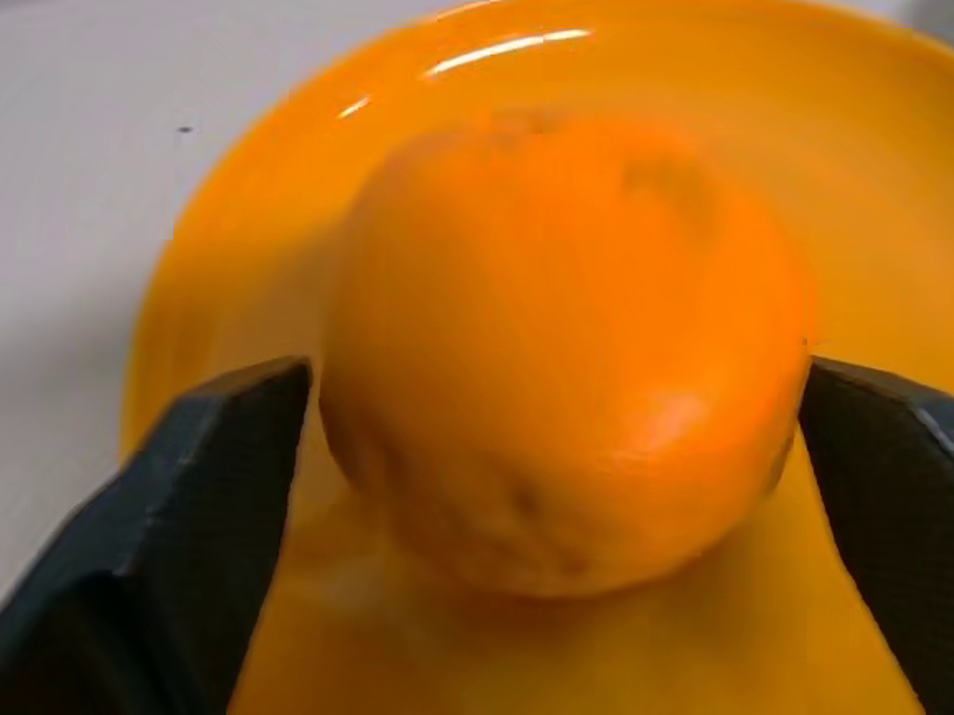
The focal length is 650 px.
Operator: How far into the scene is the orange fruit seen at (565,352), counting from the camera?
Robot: approximately 7.2 centimeters
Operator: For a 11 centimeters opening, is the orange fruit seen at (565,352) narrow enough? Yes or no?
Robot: yes
